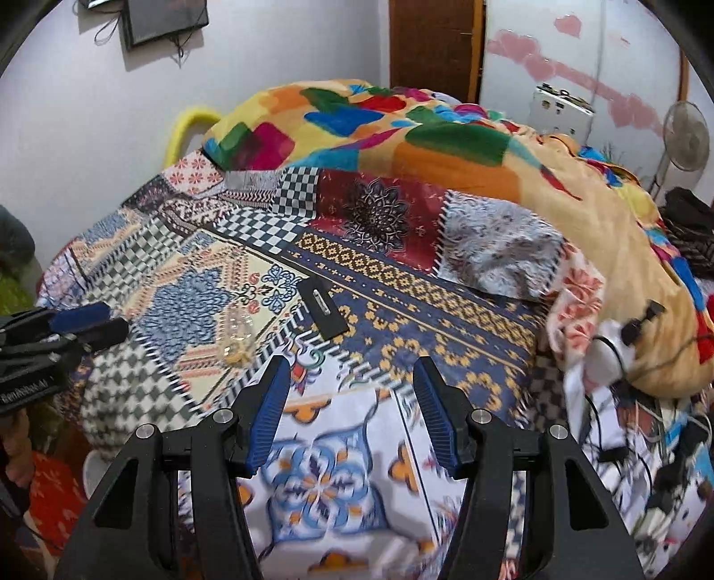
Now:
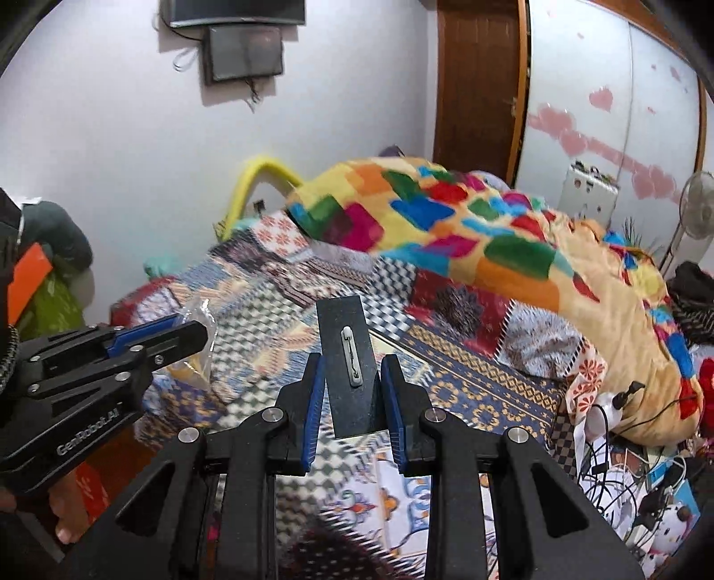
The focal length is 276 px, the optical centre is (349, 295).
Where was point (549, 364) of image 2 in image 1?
[517, 278]
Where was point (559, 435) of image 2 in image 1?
[543, 386]
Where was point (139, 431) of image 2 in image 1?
[58, 405]
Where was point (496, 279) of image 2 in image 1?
[423, 165]
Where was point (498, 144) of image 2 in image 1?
[458, 76]
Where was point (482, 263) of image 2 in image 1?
[402, 148]
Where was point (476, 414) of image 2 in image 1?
[387, 353]
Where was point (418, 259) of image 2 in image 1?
[324, 160]
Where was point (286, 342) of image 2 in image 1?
[157, 278]
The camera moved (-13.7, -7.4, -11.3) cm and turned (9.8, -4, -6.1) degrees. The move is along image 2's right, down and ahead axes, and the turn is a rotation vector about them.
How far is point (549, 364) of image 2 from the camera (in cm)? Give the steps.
Match in image 1: (517, 278)
Lens distortion: too large to triangulate
Depth by eye ~ 38.5 cm
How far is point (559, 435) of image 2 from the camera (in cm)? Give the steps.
Match in image 1: (543, 386)
Lens distortion: too large to triangulate
Depth by eye ~ 31.1 cm
